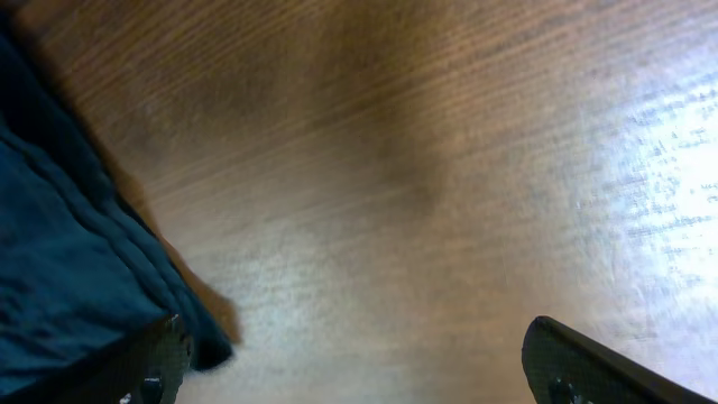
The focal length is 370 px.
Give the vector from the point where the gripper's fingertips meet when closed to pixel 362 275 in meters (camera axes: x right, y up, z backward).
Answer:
(0.003, 0.003, -0.058)

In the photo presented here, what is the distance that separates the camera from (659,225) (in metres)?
0.116

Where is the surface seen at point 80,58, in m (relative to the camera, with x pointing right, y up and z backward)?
(-0.100, 0.051, -0.130)

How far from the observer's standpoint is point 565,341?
7.8 cm

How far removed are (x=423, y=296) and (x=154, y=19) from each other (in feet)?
0.462

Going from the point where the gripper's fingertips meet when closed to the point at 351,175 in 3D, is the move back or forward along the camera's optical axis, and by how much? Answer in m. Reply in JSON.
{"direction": "forward", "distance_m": 0.036}

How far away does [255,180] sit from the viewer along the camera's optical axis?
14.1 centimetres

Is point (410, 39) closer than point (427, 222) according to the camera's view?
Yes

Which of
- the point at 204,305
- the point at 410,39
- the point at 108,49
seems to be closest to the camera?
the point at 410,39

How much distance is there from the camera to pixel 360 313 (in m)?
0.165

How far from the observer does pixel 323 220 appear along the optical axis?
14.3cm

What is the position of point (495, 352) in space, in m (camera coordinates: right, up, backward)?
(0.061, -0.067, -0.159)

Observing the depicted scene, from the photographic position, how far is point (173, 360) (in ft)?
0.288

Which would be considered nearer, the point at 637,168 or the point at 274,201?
the point at 637,168

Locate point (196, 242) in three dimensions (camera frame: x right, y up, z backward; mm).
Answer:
(-72, -19, -165)

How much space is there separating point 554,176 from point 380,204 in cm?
5.8

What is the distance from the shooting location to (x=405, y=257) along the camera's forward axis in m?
0.144

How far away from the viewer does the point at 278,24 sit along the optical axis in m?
0.110

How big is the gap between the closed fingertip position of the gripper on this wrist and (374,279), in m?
0.059

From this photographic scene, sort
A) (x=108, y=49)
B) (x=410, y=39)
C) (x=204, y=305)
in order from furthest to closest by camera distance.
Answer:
1. (x=204, y=305)
2. (x=108, y=49)
3. (x=410, y=39)

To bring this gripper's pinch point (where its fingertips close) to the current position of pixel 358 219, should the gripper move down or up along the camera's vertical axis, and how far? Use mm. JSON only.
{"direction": "up", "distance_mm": 28}

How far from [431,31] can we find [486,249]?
7.8 centimetres

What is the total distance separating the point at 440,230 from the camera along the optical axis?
13.4cm

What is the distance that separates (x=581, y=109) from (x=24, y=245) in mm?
260

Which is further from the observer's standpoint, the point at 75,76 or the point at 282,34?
the point at 75,76

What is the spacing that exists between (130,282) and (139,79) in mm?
112

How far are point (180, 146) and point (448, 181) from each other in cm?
10.2
